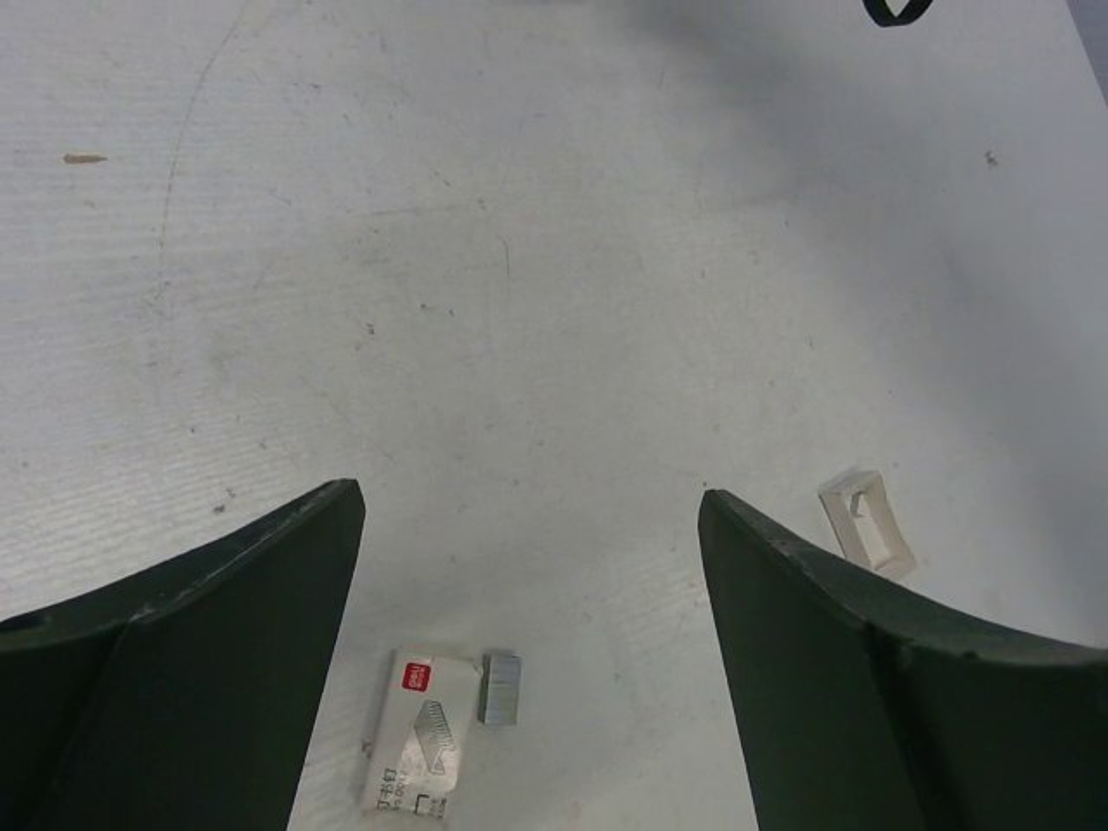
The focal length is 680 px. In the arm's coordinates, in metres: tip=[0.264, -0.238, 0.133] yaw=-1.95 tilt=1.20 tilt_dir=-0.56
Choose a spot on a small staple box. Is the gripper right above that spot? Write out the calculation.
Small staple box: at (423, 729)
Going straight down, the gripper lands at: (408, 546)
Error right in the picture ≈ 0.006 m
Error up in the picture ≈ -0.061 m
Picture right, in the arm's axes = (cos(yaw), sin(yaw)) = (cos(-1.95), sin(-1.95)) = (-0.370, -0.929)
Picture up, in the arm's axes = (-sin(yaw), cos(yaw)) = (0.929, -0.370)
Move = error right × picture right + error up × picture up = 0.006 × (-0.370, -0.929) + (-0.061) × (0.929, -0.370) = (-0.059, 0.017) m
New position = tip + move = (0.264, -0.238) + (-0.059, 0.017) = (0.205, -0.221) m
Distance to move = √((-0.059)² + 0.017²) = 0.061 m
Lined up (within 0.02 m)? 0.061 ≥ 0.02, so no
